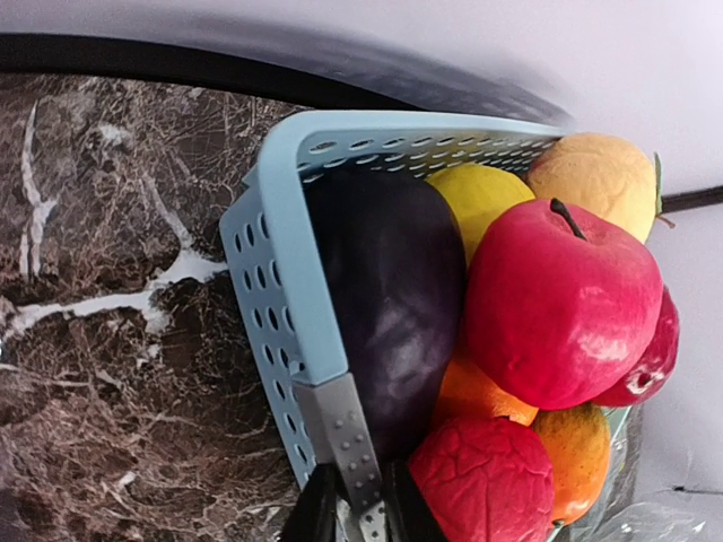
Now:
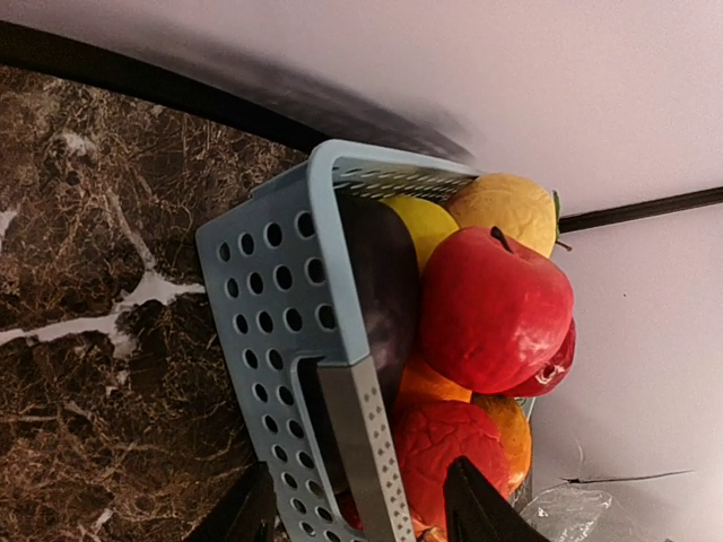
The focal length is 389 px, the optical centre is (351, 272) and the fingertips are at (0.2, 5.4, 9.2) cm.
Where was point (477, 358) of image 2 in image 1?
[523, 370]
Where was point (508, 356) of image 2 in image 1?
[561, 370]
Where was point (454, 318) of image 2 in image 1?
[494, 319]
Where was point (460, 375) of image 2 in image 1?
[510, 388]
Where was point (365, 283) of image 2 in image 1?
[374, 279]
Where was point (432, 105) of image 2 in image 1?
[508, 59]
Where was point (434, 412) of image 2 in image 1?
[470, 434]
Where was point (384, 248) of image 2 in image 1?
[403, 236]
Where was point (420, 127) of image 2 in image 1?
[499, 84]
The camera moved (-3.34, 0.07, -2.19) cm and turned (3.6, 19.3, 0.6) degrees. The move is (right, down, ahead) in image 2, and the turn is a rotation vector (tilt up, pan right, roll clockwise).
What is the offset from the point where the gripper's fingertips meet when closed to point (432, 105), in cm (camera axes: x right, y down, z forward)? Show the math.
Same point in image 1: (508, 59)
Lens distortion: too large to triangulate
Depth by eye ≈ 25.9 cm
Right of the camera ≈ 5.8 cm
Down from the camera ≈ -12.1 cm
Offset = (right, down, depth) − fingertips = (5.8, -12.1, 25.9) − (0.2, 5.4, 9.2) = (5.6, -17.5, 16.7) cm
Between the fingers? no
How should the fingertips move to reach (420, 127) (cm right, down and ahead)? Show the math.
Same point in image 1: (499, 84)
Lens distortion: too large to triangulate
Depth by eye ≈ 29.2 cm
Right of the camera ≈ 5.5 cm
Down from the camera ≈ -11.6 cm
Offset = (right, down, depth) − fingertips = (5.5, -11.6, 29.2) − (0.2, 5.4, 9.2) = (5.3, -17.0, 20.0) cm
Between the fingers? no
